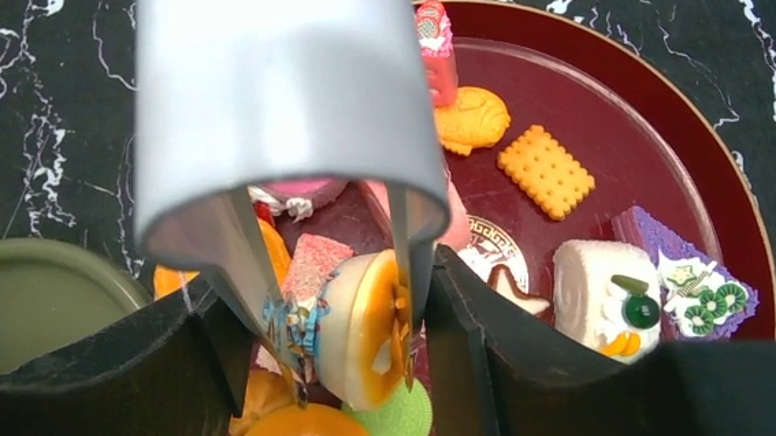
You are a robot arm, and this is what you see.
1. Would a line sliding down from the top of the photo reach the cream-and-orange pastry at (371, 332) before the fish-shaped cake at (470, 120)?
No
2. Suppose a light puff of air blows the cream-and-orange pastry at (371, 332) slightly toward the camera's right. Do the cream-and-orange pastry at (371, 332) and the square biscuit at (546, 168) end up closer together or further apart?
Closer together
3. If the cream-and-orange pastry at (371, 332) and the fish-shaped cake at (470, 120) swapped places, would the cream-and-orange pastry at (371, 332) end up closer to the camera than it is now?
No
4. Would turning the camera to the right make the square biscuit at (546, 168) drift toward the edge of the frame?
No
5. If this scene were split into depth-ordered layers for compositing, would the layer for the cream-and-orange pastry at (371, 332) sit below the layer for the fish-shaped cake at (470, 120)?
No
